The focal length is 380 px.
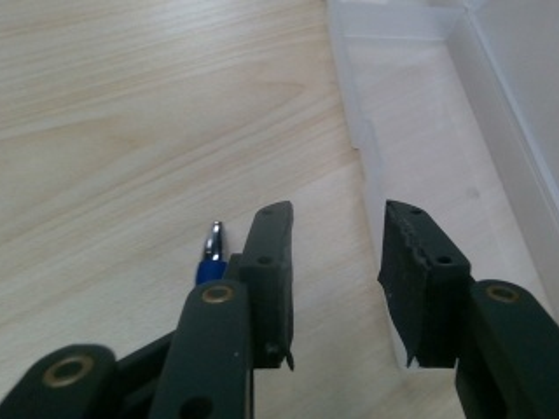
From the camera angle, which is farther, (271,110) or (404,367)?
(271,110)

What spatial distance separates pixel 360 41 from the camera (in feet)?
0.663

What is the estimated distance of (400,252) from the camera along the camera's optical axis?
0.287 ft

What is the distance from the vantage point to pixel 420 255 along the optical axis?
0.255 ft

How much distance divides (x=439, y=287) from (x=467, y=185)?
110 millimetres

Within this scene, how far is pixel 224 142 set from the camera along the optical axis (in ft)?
0.546

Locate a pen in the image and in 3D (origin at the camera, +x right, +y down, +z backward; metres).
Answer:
[212, 254], at (-0.023, 0.016, -0.134)

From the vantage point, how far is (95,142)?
0.529 feet

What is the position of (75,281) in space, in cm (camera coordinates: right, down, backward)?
(-7.0, 2.5, -13.5)

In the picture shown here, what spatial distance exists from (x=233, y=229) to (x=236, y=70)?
8.4 cm

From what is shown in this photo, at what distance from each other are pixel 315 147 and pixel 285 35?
72mm

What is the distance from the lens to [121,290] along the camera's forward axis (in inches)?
5.32

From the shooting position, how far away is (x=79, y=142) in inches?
6.33

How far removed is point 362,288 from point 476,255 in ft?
0.168

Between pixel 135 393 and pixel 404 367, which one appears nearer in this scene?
pixel 135 393

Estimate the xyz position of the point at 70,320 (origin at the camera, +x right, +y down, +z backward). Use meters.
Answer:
(-0.069, 0.037, -0.130)

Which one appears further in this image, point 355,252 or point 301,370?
point 355,252

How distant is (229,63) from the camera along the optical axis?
7.38 inches
